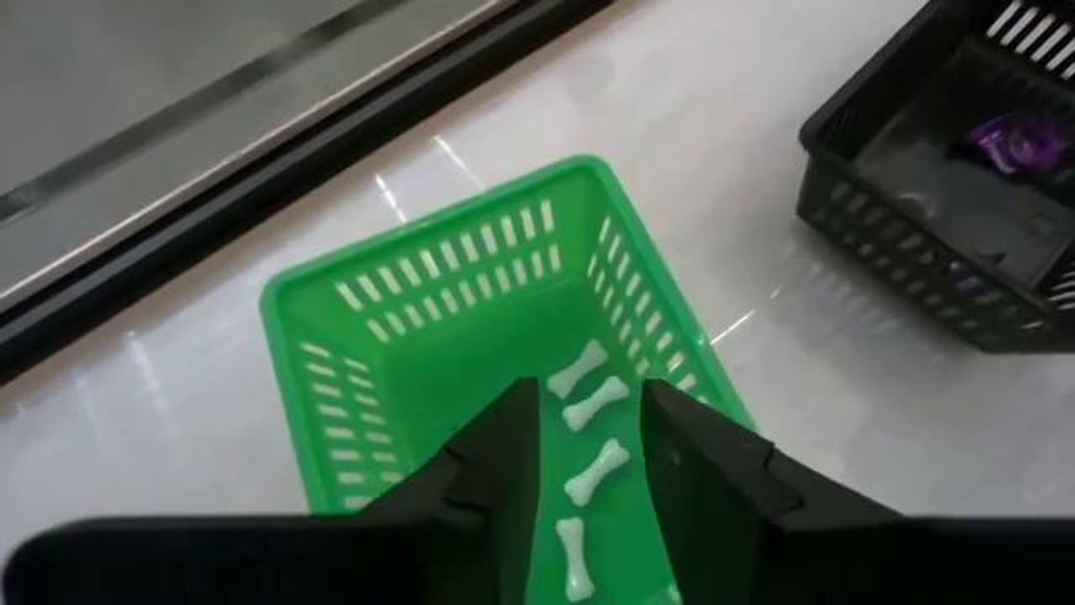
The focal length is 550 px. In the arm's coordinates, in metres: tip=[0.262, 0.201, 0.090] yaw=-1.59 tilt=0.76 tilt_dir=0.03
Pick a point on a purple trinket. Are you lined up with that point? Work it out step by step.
Purple trinket: pixel (1013, 143)
Where the gripper would land if it went straight down: (584, 461)
Error right in the picture: about 0.182 m
Error up in the picture: about 0.125 m
Picture right, in the arm's axes = (cos(yaw), sin(yaw)) = (cos(-1.59), sin(-1.59)) = (-0.019, -1.000)
Picture up, in the arm's axes = (-sin(yaw), cos(yaw)) = (1.000, -0.019)
Move = error right * picture right + error up * picture up = 0.182 * (-0.019, -1.000) + 0.125 * (1.000, -0.019) = (0.122, -0.184) m
Target = tip + move = (0.262, 0.201) + (0.122, -0.184) = (0.384, 0.017) m
Length of the move = sqrt(0.122^2 + (-0.184)^2) = 0.221 m
Lined up (within 0.02 m)? 0.221 >= 0.02, so no
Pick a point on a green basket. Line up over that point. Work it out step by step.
Green basket: pixel (420, 236)
Where the gripper would land if it went straight down: (584, 461)
Error right in the picture: about -0.049 m
Error up in the picture: about 0.061 m
Picture right, in the arm's axes = (cos(yaw), sin(yaw)) = (cos(-1.59), sin(-1.59)) = (-0.019, -1.000)
Picture up, in the arm's axes = (-sin(yaw), cos(yaw)) = (1.000, -0.019)
Move = error right * picture right + error up * picture up = -0.049 * (-0.019, -1.000) + 0.061 * (1.000, -0.019) = (0.062, 0.048) m
Target = tip + move = (0.262, 0.201) + (0.062, 0.048) = (0.324, 0.249) m
Length of the move = sqrt(0.062^2 + 0.048^2) = 0.078 m
Lined up before moving (within 0.02 m)? 0.078 >= 0.02, so no
